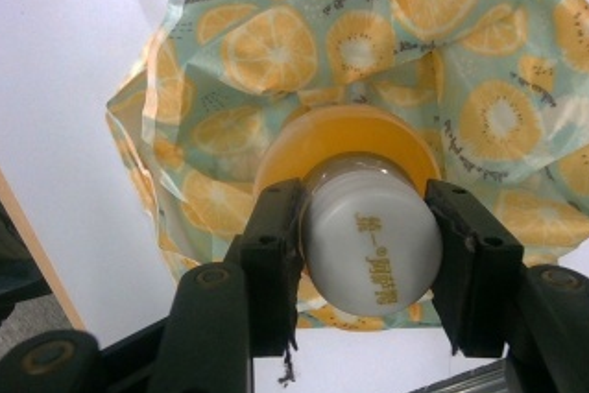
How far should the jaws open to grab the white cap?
3.0 centimeters.
